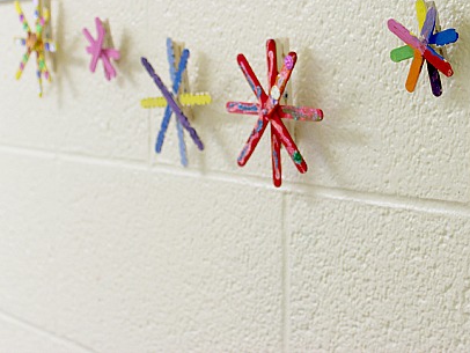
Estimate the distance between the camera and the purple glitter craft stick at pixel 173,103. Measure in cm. 87.1 centimeters.
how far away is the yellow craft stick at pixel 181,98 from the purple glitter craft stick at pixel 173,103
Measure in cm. 0.8 centimeters.
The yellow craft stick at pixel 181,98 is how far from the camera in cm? 86.9 centimeters.
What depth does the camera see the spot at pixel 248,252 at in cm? 84.6 centimeters.
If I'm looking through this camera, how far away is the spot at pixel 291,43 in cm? 80.5 centimeters.
